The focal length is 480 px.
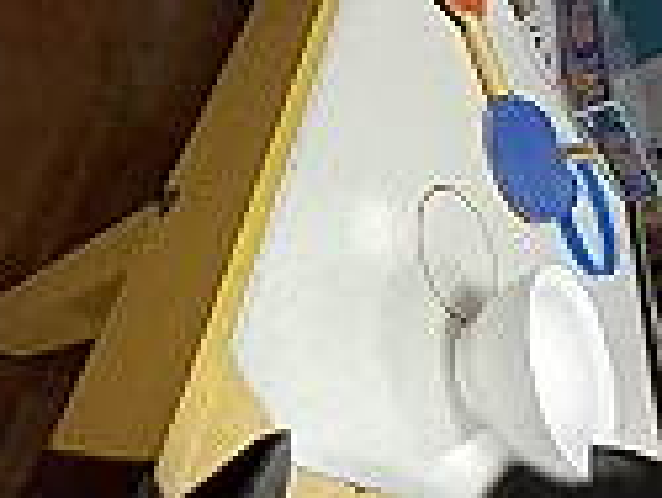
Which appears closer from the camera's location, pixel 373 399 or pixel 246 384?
pixel 246 384

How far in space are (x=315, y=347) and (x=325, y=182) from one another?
4.31 inches

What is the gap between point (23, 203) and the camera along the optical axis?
35.30 inches

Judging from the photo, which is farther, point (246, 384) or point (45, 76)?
point (45, 76)

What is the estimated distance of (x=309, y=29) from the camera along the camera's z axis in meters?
0.33

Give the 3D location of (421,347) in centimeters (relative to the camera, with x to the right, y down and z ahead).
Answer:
(6.7, 7.2, 35.1)

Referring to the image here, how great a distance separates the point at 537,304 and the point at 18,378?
833 mm

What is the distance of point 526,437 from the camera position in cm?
31.3

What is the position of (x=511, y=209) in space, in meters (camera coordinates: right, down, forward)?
(0.202, -0.044, 0.527)

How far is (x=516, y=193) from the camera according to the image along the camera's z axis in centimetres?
52.0

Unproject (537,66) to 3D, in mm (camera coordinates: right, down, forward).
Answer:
(317, -281, 720)

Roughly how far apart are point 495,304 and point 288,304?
16.2 cm

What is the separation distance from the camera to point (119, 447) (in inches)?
8.82

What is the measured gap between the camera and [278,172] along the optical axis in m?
0.27

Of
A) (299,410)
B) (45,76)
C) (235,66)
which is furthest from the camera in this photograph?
(45,76)

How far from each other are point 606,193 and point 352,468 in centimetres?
75.7

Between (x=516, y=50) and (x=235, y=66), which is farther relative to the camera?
(x=516, y=50)

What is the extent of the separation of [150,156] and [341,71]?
0.82 meters

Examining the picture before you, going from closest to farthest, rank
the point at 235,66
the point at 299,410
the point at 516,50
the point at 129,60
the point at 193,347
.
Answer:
the point at 193,347 → the point at 299,410 → the point at 235,66 → the point at 516,50 → the point at 129,60

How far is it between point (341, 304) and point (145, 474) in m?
0.15

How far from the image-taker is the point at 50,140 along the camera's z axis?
0.95 meters

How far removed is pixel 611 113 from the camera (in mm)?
750

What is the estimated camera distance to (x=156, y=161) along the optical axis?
3.567ft
